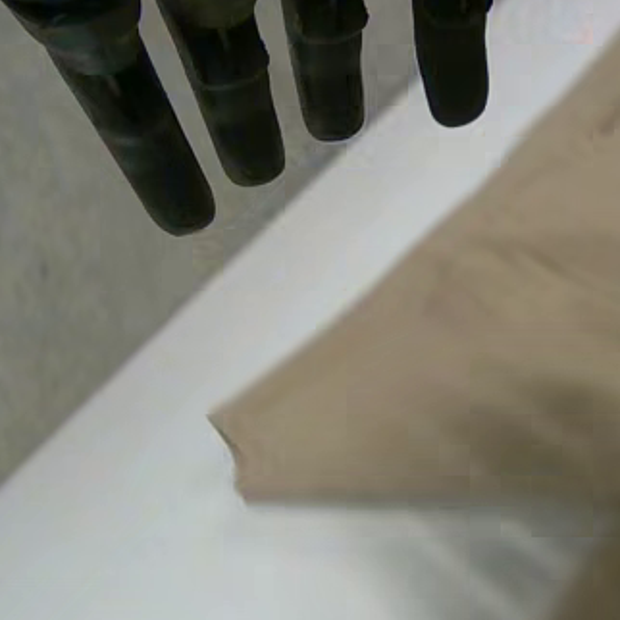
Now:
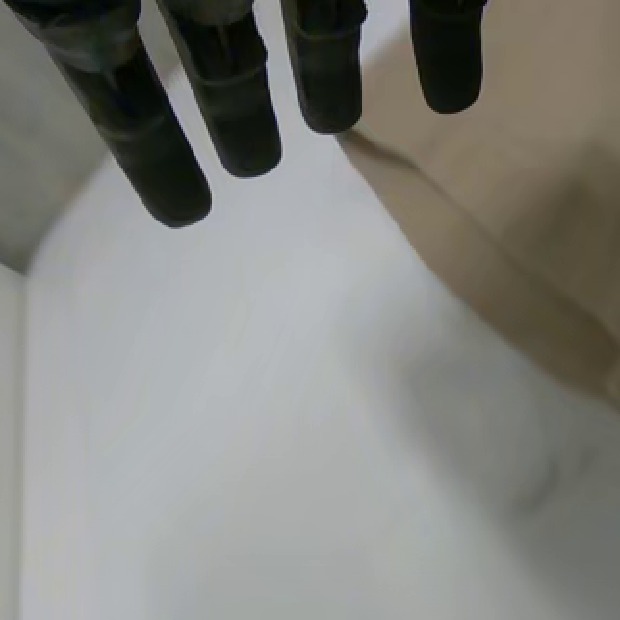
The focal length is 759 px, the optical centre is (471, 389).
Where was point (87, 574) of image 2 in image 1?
out of view
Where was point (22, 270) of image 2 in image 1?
out of view
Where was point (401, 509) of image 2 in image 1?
out of view
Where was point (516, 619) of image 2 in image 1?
out of view
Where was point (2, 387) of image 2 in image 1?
out of view
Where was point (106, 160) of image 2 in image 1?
out of view
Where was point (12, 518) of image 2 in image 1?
out of view
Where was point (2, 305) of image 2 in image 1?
out of view
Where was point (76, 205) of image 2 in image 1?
out of view
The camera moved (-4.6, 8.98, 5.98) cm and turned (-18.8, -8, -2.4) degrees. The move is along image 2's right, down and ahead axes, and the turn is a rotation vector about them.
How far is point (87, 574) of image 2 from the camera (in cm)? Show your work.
Match in image 1: out of view, so can't triangulate
Depth by eye ≈ 34.7 cm
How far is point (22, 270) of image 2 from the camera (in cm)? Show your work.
Match in image 1: out of view, so can't triangulate
Depth by eye ≈ 65.4 cm
